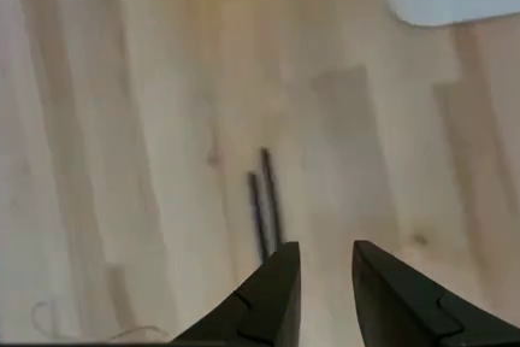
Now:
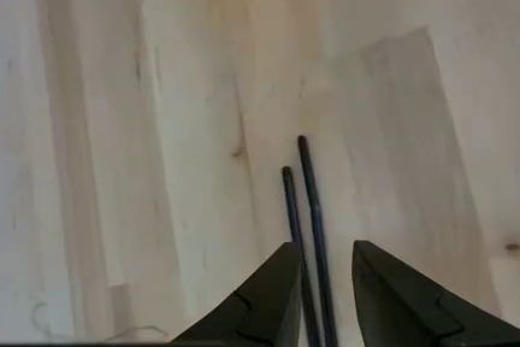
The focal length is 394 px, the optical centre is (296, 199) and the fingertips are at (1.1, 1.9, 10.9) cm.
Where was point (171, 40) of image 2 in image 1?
[153, 53]
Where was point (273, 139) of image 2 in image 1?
[240, 148]
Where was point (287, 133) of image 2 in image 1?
[252, 144]
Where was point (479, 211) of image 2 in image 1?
[398, 211]
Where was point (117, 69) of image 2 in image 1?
[104, 76]
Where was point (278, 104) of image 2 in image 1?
[245, 120]
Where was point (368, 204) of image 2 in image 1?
[317, 204]
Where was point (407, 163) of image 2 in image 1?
[346, 173]
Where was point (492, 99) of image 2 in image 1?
[410, 126]
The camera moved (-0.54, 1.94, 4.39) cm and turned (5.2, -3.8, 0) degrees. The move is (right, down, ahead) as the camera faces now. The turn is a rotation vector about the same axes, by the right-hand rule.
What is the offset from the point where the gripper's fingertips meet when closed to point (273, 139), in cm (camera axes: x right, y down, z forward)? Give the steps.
Match in image 1: (240, 148)
Lens distortion: small
Without the rotation = (240, 148) rotated by (-5.2, 3.8, 0) degrees = (267, 184)
Shift in y = 184 - 139 = 45 px
Pixels from centre = 184 - 199 = -15 px
Depth = (focal length * move down - pixels from centre * move ahead) / shift = (394 * 1.94 - (-15) * 4.39) / 45 = (764.36 - (-65.85)) / 45 = 830.21 / 45 = 18.4 cm
Right of the camera = (x - centre x) * depth / focal length = (273 - 296) * 18.4 / 394 = -1.1 cm
Down from the camera = (y - centre y) * depth / focal length = (139 - 199) * 18.4 / 394 = -2.8 cm
From the fingertips = (right, down, depth) - fingertips = (-1.1, -2.8, 18.4) - (1.1, 1.9, 10.9) = (-2.2, -4.7, 7.5) cm
Would the fingertips close on that exact spot? no
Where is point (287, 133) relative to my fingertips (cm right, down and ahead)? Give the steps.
Match in image 1: (252, 144)
Lens distortion: small
Without the rotation = (252, 144) rotated by (-5.2, 3.8, 0) degrees = (279, 180)
Shift in y = 180 - 133 = 47 px
Pixels from centre = 180 - 199 = -19 px
Depth = (focal length * move down - pixels from centre * move ahead) / shift = (394 * 1.94 - (-19) * 4.39) / 47 = (764.36 - (-83.41)) / 47 = 847.77 / 47 = 18.0 cm
Right of the camera = (x - centre x) * depth / focal length = (287 - 296) * 18.0 / 394 = -0.4 cm
Down from the camera = (y - centre y) * depth / focal length = (133 - 199) * 18.0 / 394 = -3.0 cm
From the fingertips = (right, down, depth) - fingertips = (-0.4, -3.0, 18.0) - (1.1, 1.9, 10.9) = (-1.5, -4.9, 7.1) cm
Would the fingertips close on that exact spot? no
